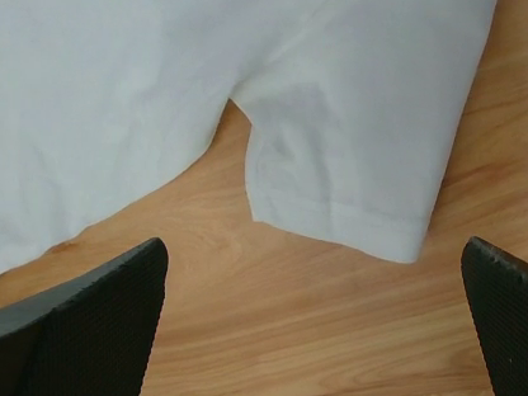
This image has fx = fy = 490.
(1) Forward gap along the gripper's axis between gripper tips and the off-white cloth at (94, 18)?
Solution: 15.0 centimetres or so.
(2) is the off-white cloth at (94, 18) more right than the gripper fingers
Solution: no
